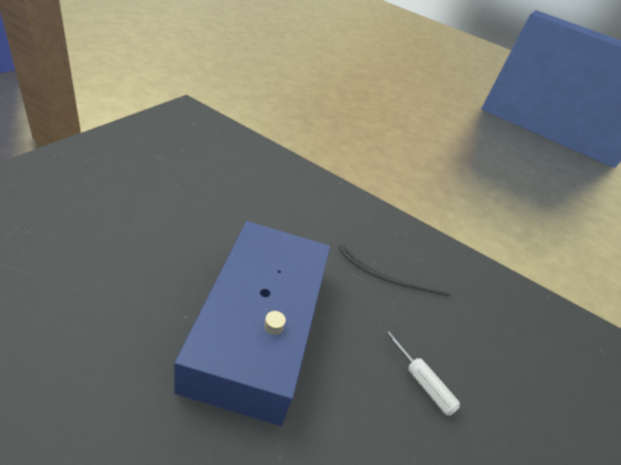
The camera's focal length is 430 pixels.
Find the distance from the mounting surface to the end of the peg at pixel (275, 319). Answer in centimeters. 1.2
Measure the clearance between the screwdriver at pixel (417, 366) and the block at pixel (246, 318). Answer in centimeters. 9.0
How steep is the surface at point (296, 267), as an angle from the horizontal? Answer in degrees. 0
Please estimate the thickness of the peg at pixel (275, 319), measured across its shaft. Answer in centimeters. 1.8
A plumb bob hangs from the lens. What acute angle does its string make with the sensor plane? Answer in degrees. 41
